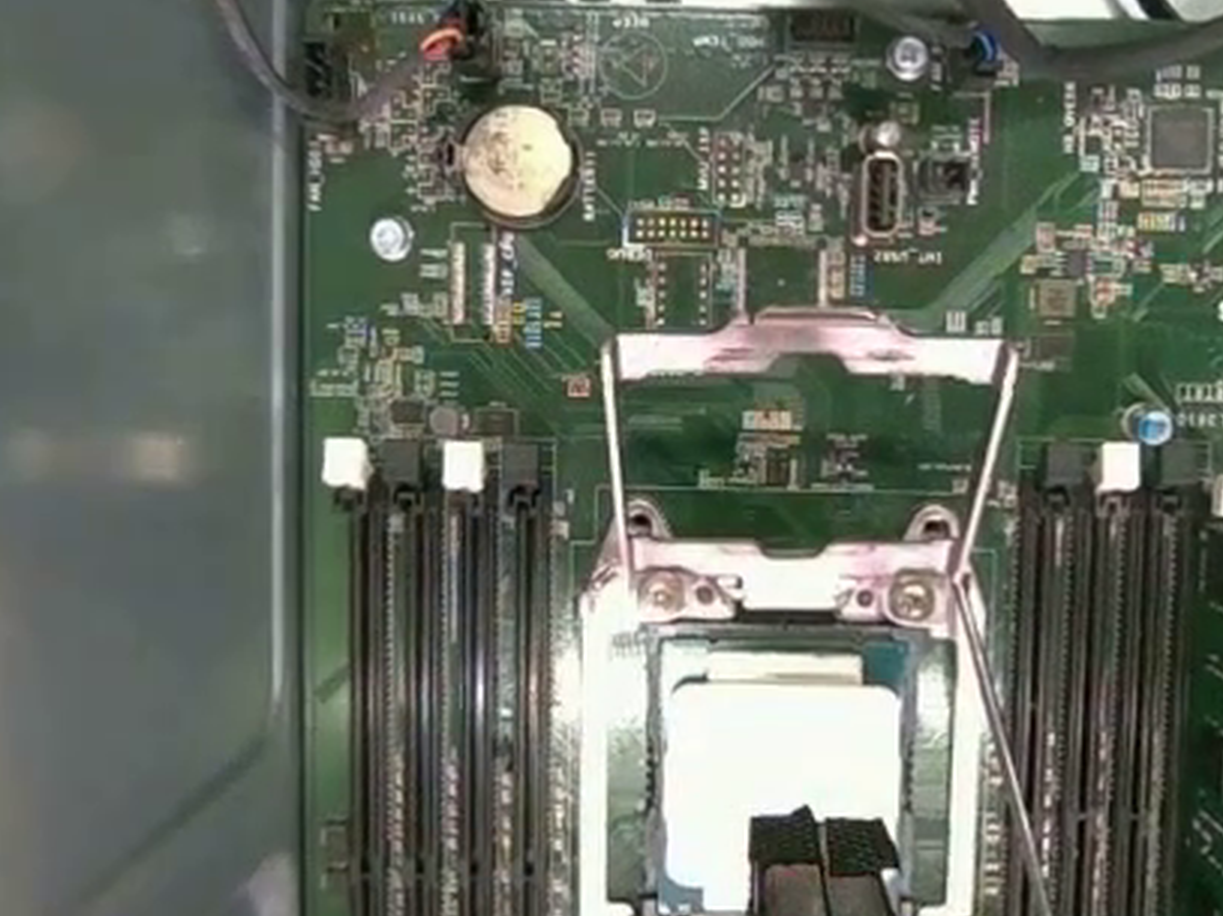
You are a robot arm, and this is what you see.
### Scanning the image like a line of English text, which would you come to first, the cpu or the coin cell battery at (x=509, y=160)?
The coin cell battery.

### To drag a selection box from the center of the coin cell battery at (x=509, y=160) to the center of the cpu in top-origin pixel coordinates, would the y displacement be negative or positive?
Positive.

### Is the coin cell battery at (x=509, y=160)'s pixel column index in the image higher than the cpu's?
No.

